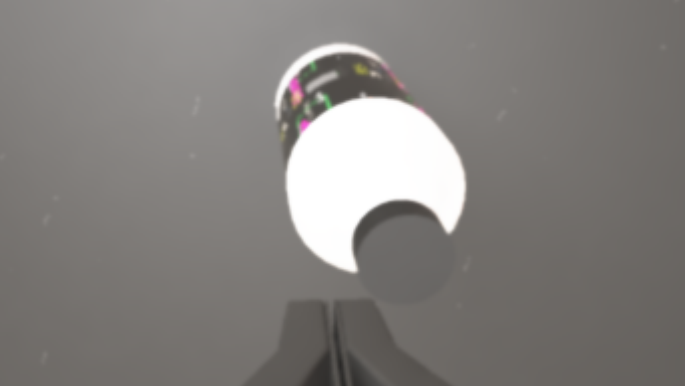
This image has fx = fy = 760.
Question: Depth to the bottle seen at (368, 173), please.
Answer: 9.8 in.

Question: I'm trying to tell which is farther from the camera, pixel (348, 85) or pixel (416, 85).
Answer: Pixel (416, 85) is the more distant one.

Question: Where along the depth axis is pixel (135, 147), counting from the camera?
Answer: About 14.9 in.

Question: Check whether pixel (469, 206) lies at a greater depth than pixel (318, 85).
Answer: yep

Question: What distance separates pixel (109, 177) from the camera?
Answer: I'd say 15.1 in.

